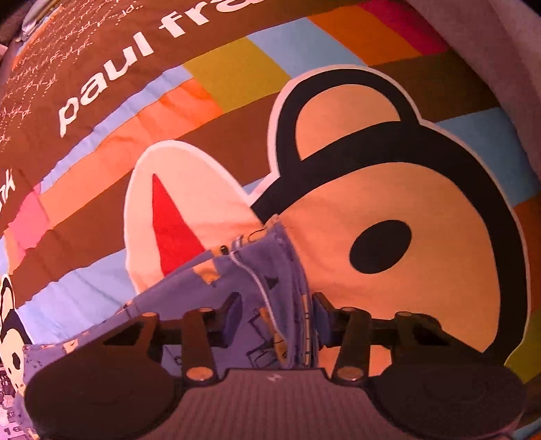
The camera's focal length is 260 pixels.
Between point <406, 236> and point <179, 127>, the one closer to the camera is point <406, 236>.
Point <441, 272> appears at a camera distance of 15.4 centimeters.
In camera coordinates, point <162, 224> has a depth of 20.5 centimeters.
Point <125, 134> lies at roughly 22.8 centimeters from the camera.
